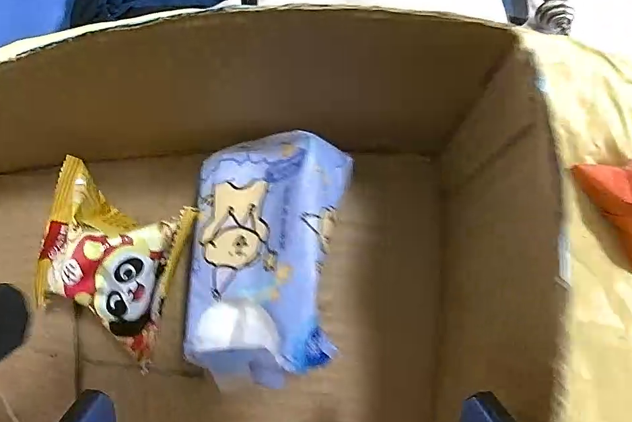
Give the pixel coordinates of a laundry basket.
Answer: not in view
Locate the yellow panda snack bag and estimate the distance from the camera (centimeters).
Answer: <109, 263>, 17 cm
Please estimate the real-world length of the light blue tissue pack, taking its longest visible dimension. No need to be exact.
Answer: about 10 cm
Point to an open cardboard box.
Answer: <486, 236>
